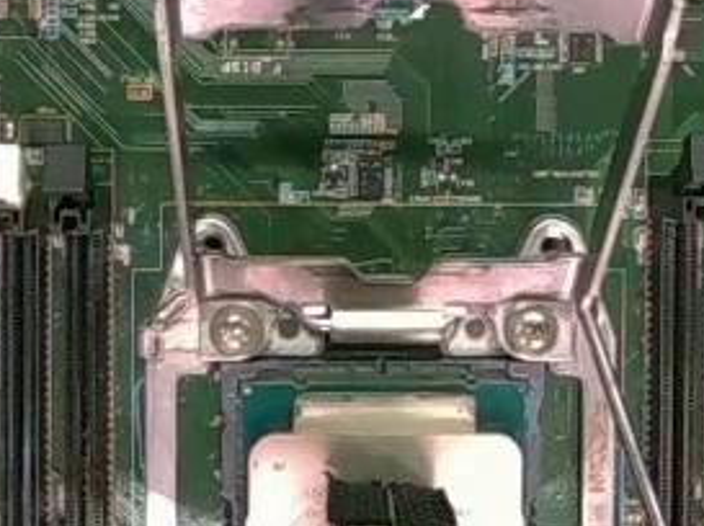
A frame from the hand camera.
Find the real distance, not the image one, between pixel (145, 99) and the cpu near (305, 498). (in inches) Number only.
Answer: 2.7
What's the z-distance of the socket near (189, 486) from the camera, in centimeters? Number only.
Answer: 17.0
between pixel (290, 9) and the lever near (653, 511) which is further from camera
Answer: lever near (653, 511)
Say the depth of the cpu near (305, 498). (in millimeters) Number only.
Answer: 164
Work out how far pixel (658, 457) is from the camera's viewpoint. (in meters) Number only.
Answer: 0.174
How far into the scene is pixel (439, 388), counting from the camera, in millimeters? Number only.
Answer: 167
